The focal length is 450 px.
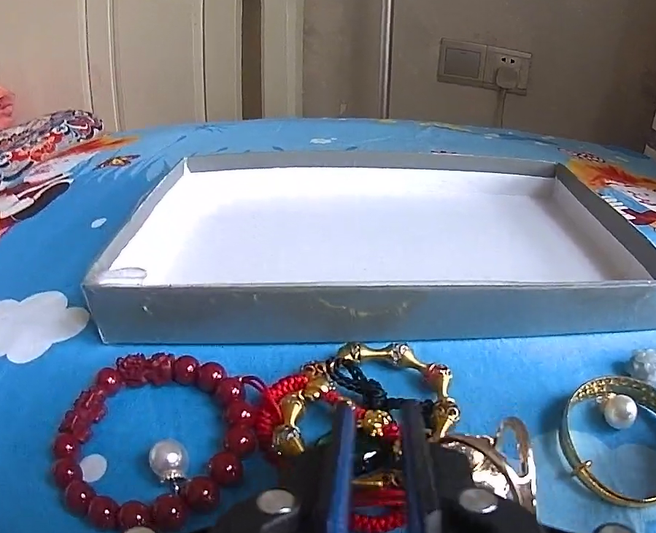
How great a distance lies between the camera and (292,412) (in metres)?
0.153

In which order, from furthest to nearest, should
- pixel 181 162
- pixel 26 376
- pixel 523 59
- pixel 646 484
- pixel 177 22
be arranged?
pixel 177 22, pixel 523 59, pixel 181 162, pixel 26 376, pixel 646 484

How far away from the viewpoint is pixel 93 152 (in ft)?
1.468

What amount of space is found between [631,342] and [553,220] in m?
0.130

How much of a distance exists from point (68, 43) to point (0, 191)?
0.729m

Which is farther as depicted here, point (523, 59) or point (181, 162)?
point (523, 59)

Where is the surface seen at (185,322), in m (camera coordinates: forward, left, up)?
(0.186, 0.062, -0.023)

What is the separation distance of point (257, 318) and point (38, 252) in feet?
0.681

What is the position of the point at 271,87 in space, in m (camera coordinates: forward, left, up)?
(0.824, 0.114, 0.346)

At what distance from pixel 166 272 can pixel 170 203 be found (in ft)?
0.220

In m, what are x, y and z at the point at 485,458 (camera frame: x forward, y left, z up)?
(0.109, -0.042, -0.052)

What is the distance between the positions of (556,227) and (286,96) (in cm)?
66.4

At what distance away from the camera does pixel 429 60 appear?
79.5 centimetres

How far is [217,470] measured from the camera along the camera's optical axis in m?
0.132

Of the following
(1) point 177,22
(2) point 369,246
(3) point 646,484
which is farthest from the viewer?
(1) point 177,22

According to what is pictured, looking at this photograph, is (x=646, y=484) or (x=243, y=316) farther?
(x=243, y=316)

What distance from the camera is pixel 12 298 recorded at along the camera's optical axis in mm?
231

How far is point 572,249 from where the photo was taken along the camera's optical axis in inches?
10.35

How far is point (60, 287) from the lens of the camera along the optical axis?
0.238 meters

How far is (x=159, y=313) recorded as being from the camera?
183 mm

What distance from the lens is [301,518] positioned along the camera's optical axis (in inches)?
2.84

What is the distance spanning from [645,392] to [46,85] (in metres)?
1.287

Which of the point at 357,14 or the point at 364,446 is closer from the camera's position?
the point at 364,446
